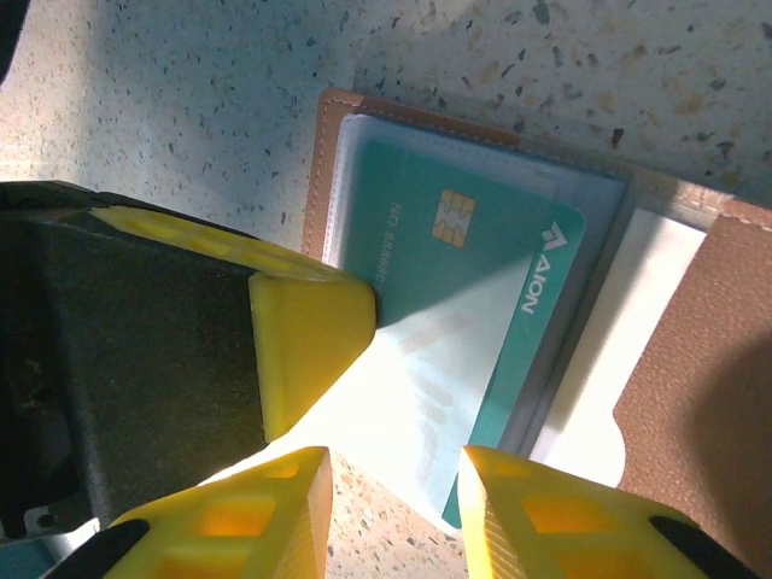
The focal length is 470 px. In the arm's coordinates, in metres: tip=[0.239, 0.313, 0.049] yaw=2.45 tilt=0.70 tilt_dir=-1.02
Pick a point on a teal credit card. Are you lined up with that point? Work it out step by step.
Teal credit card: at (465, 253)
Spot straight below the gripper: (458, 420)
Error right in the image ~ 0.001 m
Error up in the image ~ 0.040 m
Image right, in the arm's axes = (cos(yaw), sin(yaw)) = (cos(2.45), sin(2.45)) = (-0.770, 0.638)
Image up, in the arm's axes = (-sin(yaw), cos(yaw)) = (-0.638, -0.770)
Move = error right * image right + error up * image up = 0.001 * (-0.770, 0.638) + 0.040 * (-0.638, -0.770) = (-0.026, -0.030) m
Goal = tip + move = (0.239, 0.313) + (-0.026, -0.030) = (0.213, 0.283) m
Distance to move = sqrt((-0.026)**2 + (-0.030)**2) = 0.040 m
Lined up (within 0.02 m)? 0.040 >= 0.02, so no
